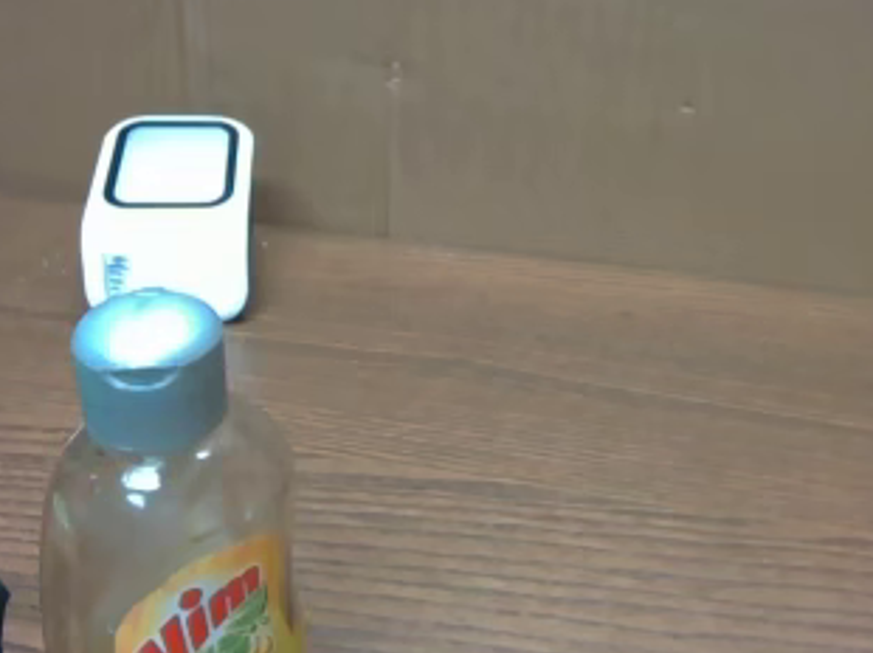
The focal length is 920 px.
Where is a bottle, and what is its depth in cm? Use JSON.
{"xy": [170, 612], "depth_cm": 20.4}
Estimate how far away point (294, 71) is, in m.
0.621
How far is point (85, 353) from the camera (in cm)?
19.0
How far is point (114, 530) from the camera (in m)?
0.198
